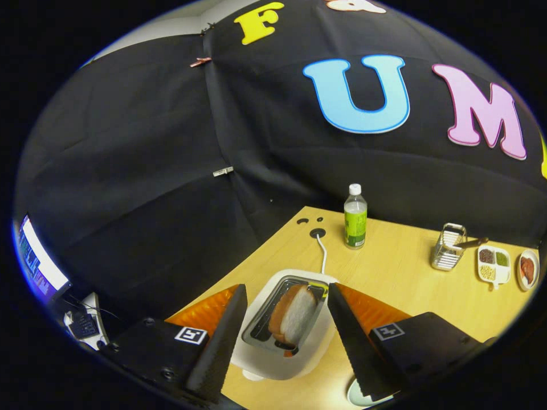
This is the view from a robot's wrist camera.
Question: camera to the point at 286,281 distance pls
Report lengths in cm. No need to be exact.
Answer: About 26 cm.

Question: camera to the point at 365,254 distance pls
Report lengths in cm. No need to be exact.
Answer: About 46 cm.

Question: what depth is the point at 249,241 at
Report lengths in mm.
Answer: About 1034 mm.

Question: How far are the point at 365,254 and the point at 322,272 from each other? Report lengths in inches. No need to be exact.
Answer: About 6 in.

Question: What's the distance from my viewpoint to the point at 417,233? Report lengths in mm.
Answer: About 467 mm.

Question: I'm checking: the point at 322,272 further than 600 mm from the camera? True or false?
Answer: False.

